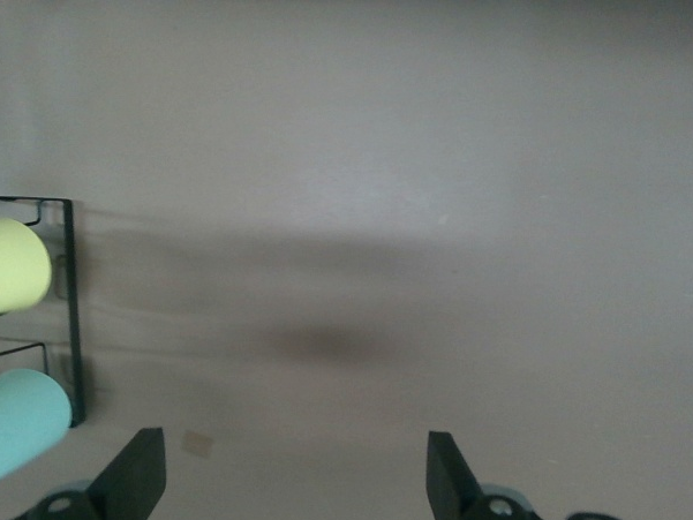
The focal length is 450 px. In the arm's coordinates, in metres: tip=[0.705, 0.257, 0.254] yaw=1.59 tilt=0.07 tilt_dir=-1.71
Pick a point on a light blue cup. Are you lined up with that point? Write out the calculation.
Light blue cup: pixel (16, 415)
Spot straight below the gripper: (334, 312)
Gap right in the image ≈ -0.231 m
Gap up in the image ≈ -0.055 m
Image right, in the arm's axes = (cos(yaw), sin(yaw)) = (cos(1.59), sin(1.59)) = (-0.019, 1.000)
Image up, in the arm's axes = (-sin(yaw), cos(yaw)) = (-1.000, -0.019)
Move = gap right × image right + gap up × image up = -0.231 × (-0.019, 1.000) + (-0.055) × (-1.000, -0.019) = (0.059, -0.230) m
Target = tip + move = (0.705, 0.257) + (0.059, -0.230) = (0.764, 0.027) m
Length of the move = √(0.059² + (-0.230)²) = 0.237 m
Lined up (within 0.02 m)? 0.237 ≥ 0.02, so no
